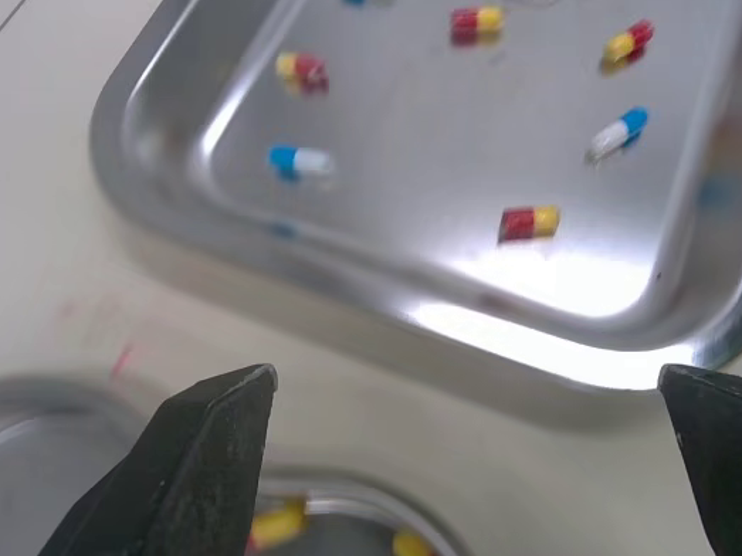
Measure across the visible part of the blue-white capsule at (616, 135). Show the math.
Physical size ~ 2.3 cm
Edges: (589, 156), (647, 113)
Size in pixels = sqrt((647 - 589)**2 + (156 - 113)**2) = 72 px
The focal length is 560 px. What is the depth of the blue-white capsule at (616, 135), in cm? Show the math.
Depth = focal length * physical size / size in pixels = 560 * 2.3 / 72 = 17.9 cm
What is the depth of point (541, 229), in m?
0.181
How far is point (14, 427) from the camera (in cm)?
17.1
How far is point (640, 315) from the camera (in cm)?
17.0
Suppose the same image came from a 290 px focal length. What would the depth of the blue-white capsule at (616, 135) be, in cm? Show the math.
Depth = focal length * physical size / size in pixels = 290 * 2.3 / 72 = 9.3 cm
